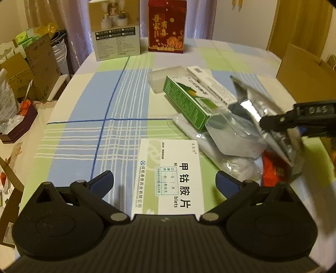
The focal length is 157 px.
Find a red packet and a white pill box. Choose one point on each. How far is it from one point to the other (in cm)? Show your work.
Red packet: at (275, 172), depth: about 16.7 cm
White pill box: at (170, 178), depth: about 15.5 cm
Difference across the image: about 14.2 cm
Depth difference = 16.7 - 15.5 = 1.2 cm
Total distance = sqrt(difference across the image^2 + depth difference^2) = sqrt(14.2^2 + 1.2^2) = 14.3 cm
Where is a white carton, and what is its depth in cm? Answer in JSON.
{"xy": [115, 31], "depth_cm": 33.3}
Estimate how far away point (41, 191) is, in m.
0.064
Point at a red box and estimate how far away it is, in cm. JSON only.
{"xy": [166, 27], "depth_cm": 36.0}
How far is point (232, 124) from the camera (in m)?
0.185
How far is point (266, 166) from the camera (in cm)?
18.2
